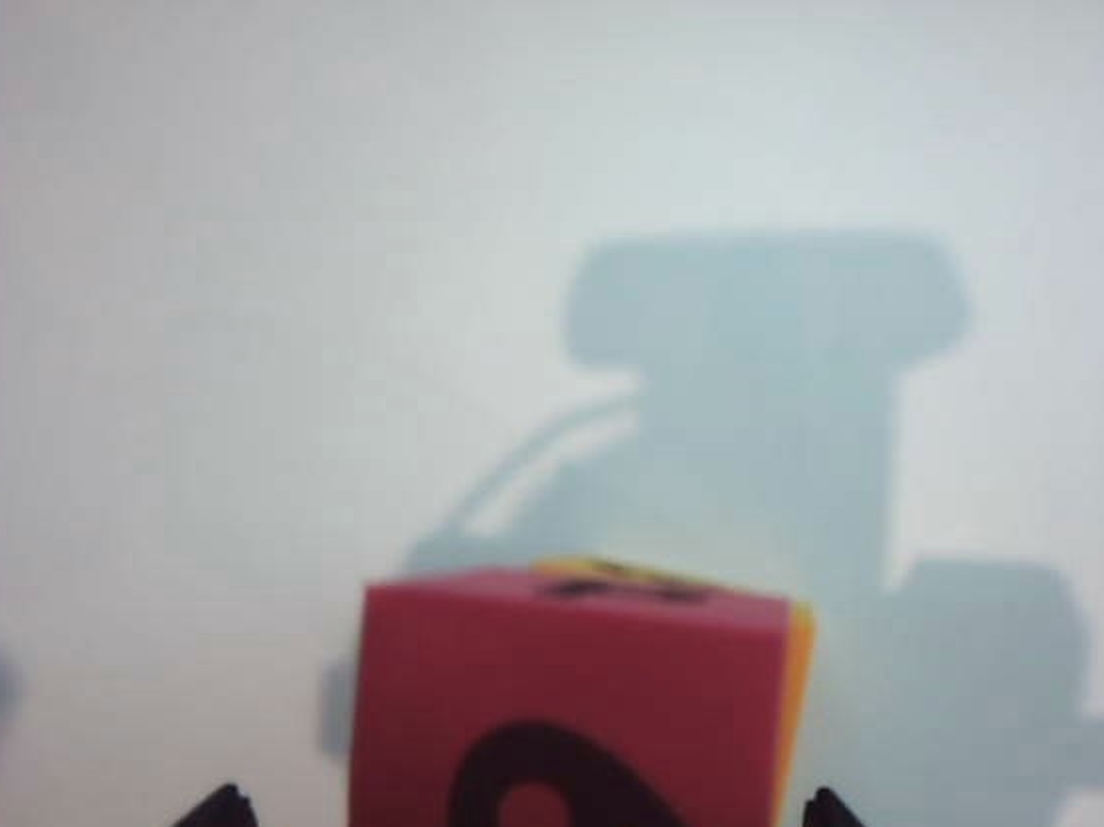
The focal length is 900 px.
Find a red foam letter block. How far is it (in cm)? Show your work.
Pixel: (564, 736)
Endpoints: (352, 753), (772, 786)
Size in pixels = √((772 - 352)² + (786 - 753)²) = 421 px
Actual size ≈ 4.6 cm
Distance = focal length · actual size / size in pixels = 900 · 4.6 / 421 = 9.8 cm
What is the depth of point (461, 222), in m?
0.207
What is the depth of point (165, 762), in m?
0.217
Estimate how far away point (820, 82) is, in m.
0.192
